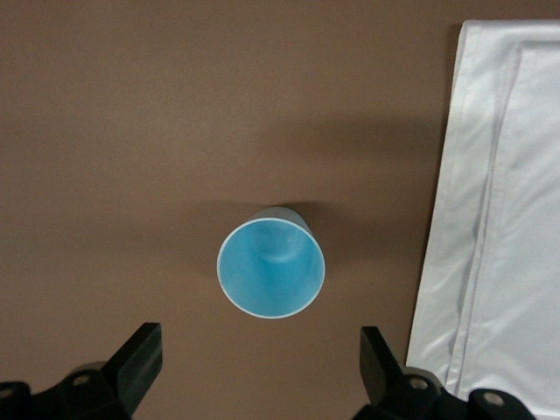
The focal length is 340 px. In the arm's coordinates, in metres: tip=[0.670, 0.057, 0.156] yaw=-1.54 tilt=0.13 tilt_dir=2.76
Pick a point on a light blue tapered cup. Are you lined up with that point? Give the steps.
Light blue tapered cup: pixel (271, 262)
Spot straight below the gripper: (280, 245)
Error right in the image ≈ -0.009 m
Error up in the image ≈ -0.017 m
Image right, in the arm's axes = (cos(yaw), sin(yaw)) = (cos(-1.54), sin(-1.54)) = (0.031, -1.000)
Image up, in the arm's axes = (-sin(yaw), cos(yaw)) = (1.000, 0.031)
Move = error right * image right + error up * image up = -0.009 * (0.031, -1.000) + (-0.017) * (1.000, 0.031) = (-0.017, 0.008) m
Goal = tip + move = (0.670, 0.057) + (-0.017, 0.008) = (0.653, 0.065) m
Distance to move = sqrt((-0.017)^2 + 0.008^2) = 0.019 m
Lined up (within 0.02 m)? 0.019 < 0.02, so yes
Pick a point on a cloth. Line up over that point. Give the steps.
Cloth: pixel (486, 327)
Spot straight below the gripper: (280, 245)
Error right in the image ≈ 0.199 m
Error up in the image ≈ -0.085 m
Image right, in the arm's axes = (cos(yaw), sin(yaw)) = (cos(-1.54), sin(-1.54)) = (0.031, -1.000)
Image up, in the arm's axes = (-sin(yaw), cos(yaw)) = (1.000, 0.031)
Move = error right * image right + error up * image up = 0.199 * (0.031, -1.000) + (-0.085) * (1.000, 0.031) = (-0.079, -0.202) m
Goal = tip + move = (0.670, 0.057) + (-0.079, -0.202) = (0.591, -0.145) m
Distance to move = sqrt((-0.079)^2 + (-0.202)^2) = 0.217 m
Lined up already (within 0.02 m)? 0.217 >= 0.02, so no
